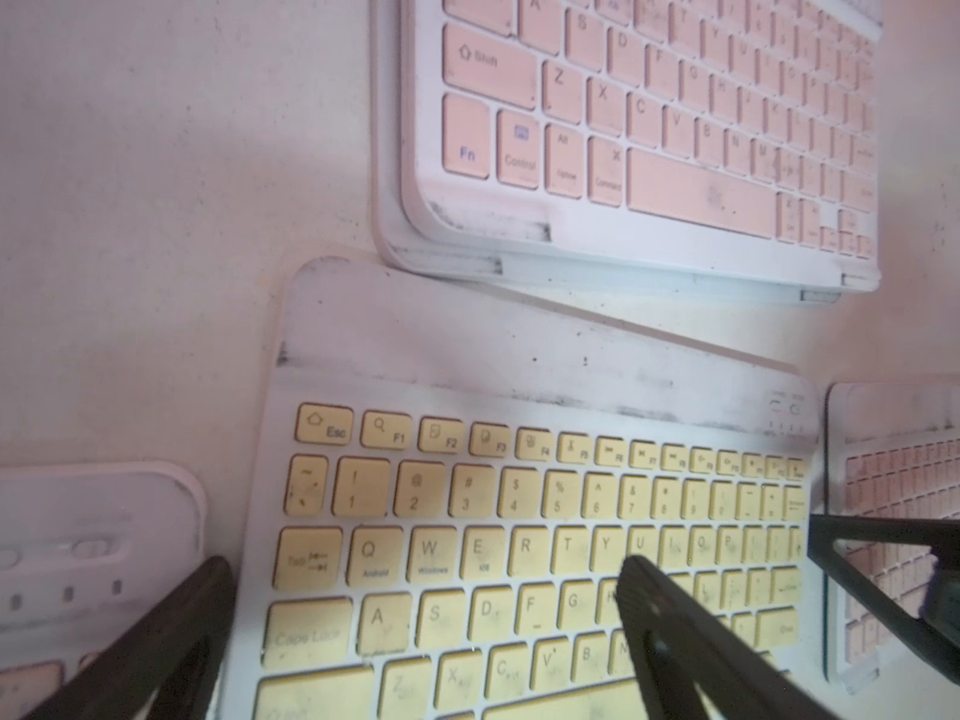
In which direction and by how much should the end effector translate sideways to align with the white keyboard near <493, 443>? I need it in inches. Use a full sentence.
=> The horizontal offset in the image from the tool tip to the white keyboard near <493, 443> is 0.8 inches to the right.
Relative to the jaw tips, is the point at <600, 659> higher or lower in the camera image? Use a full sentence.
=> The point at <600, 659> is lower in the camera image.
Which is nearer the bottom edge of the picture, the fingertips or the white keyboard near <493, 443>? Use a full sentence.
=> The fingertips are closer to the bottom edge than the white keyboard near <493, 443>.
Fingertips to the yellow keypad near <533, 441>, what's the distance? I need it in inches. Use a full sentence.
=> The gap from the gripper tips to the yellow keypad near <533, 441> is around 2.2 inches.
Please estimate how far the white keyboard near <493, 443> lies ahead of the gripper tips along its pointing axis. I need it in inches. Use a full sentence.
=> The approach depth from the fingertips to the white keyboard near <493, 443> is about 1.5 inches.
